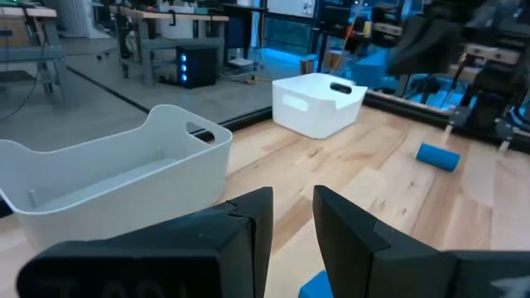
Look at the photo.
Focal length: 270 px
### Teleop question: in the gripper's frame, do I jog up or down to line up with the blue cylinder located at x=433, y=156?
down

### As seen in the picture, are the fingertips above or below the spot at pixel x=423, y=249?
above

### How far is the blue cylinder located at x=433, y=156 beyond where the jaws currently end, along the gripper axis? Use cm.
33.2

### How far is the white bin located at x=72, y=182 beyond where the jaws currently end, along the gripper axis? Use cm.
17.1

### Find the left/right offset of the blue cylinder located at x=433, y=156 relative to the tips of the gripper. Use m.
0.272 to the right

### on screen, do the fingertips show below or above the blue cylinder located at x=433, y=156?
below

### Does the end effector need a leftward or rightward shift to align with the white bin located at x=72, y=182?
left

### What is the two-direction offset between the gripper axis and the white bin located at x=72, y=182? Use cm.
23.0 to the left; 7.9 down

